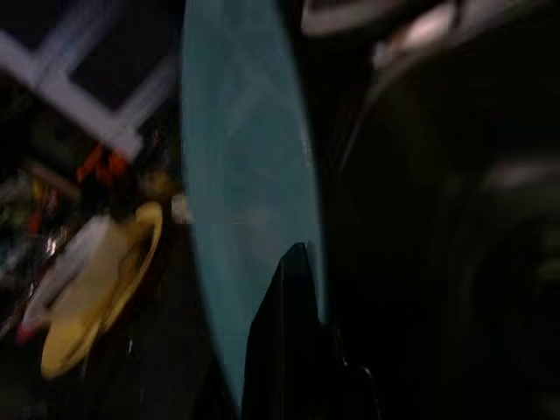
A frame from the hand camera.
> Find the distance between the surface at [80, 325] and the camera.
43.1 centimetres
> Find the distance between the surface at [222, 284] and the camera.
20.8 centimetres
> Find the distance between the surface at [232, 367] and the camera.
18.0 centimetres
